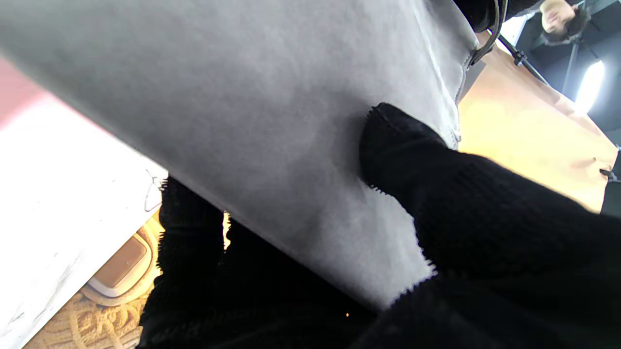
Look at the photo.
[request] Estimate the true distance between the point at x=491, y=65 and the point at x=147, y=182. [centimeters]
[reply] roughly 103.6 centimeters
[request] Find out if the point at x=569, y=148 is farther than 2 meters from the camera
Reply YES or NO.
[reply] NO
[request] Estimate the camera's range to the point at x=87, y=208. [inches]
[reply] roughly 10.4 inches
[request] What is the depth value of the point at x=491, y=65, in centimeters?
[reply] roughly 86.8 centimeters
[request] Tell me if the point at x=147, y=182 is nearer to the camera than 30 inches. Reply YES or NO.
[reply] YES
